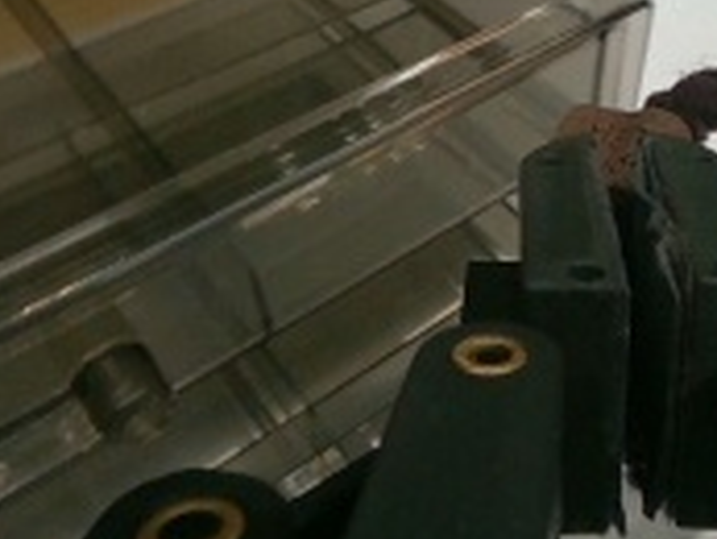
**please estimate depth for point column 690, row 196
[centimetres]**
8.2

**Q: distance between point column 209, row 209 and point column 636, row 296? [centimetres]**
6.4

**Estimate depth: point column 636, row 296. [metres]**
0.084

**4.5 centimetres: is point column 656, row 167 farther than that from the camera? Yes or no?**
Yes.

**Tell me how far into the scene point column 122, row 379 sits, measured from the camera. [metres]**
0.131

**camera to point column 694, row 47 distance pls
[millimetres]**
298

